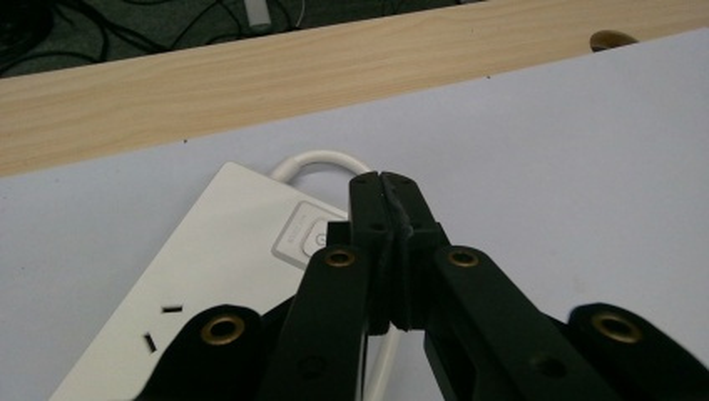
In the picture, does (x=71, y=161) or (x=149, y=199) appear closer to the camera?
(x=149, y=199)

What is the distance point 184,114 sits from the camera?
0.801ft

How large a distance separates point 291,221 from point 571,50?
0.28 metres

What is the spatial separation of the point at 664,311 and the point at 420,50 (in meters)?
0.23

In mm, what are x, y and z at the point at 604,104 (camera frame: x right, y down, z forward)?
(169, -65, 244)

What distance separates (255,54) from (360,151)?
12.9 cm

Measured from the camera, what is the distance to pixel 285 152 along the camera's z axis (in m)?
0.21

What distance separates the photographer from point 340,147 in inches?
8.42

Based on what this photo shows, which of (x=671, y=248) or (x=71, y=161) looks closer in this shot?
(x=671, y=248)

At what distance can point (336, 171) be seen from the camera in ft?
0.67

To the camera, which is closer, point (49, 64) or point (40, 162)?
point (40, 162)

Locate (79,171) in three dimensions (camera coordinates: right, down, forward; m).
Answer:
(-0.150, -0.016, 0.195)

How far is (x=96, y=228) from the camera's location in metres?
0.18

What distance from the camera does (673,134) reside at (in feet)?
0.77

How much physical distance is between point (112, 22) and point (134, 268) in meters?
1.43

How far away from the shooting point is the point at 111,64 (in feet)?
0.85

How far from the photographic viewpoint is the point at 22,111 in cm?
23.6

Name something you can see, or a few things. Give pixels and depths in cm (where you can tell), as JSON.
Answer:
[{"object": "white plastic power strip", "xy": [208, 283], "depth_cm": 14.9}, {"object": "white cord", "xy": [313, 159]}]
